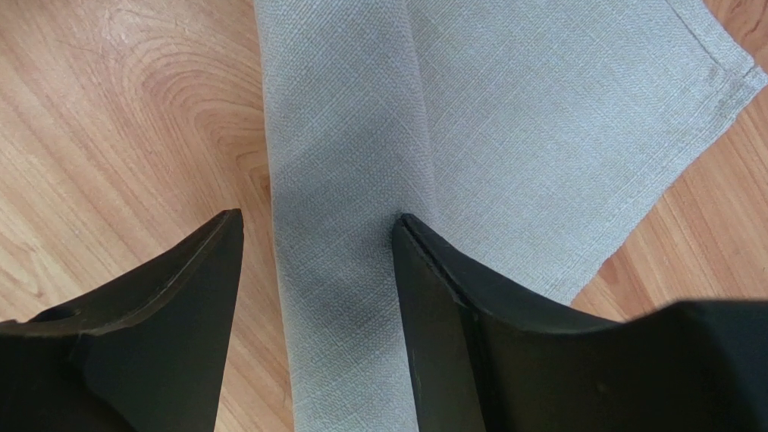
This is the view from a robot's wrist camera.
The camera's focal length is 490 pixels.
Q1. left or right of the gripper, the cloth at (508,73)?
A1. Right

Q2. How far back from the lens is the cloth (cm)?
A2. 18 cm

